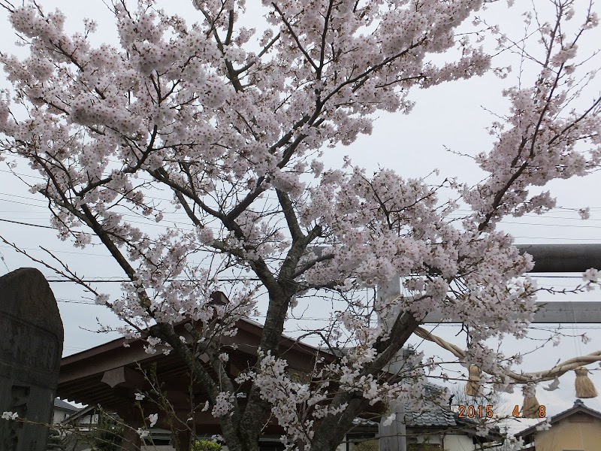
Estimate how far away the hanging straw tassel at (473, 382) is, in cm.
349.2
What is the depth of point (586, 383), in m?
6.355
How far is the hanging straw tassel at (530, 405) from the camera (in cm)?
589.1
